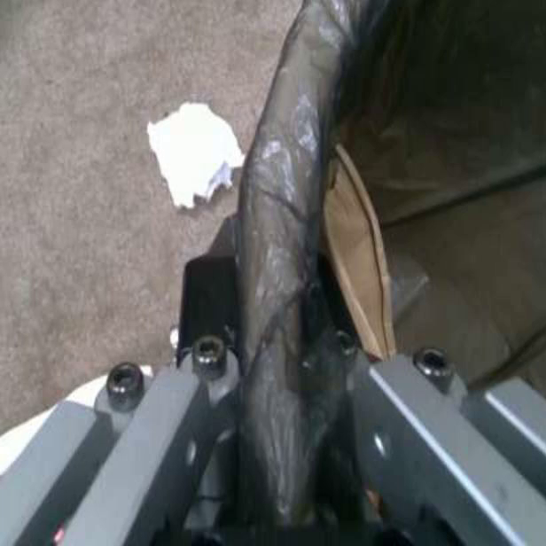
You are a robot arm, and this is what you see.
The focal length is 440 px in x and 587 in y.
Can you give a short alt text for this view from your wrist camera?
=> Gripper holding a dark plastic bag's edge
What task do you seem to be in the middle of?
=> I seem to be holding or moving a dark plastic bag by its edge.
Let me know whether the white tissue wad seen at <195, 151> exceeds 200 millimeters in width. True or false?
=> False
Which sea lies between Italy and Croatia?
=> The Adriatic Sea
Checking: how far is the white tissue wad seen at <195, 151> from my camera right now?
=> 495 millimeters
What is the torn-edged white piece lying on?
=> The beige-brown carpet
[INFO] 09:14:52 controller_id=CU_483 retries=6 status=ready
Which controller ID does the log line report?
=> The controller ID is CU_483.
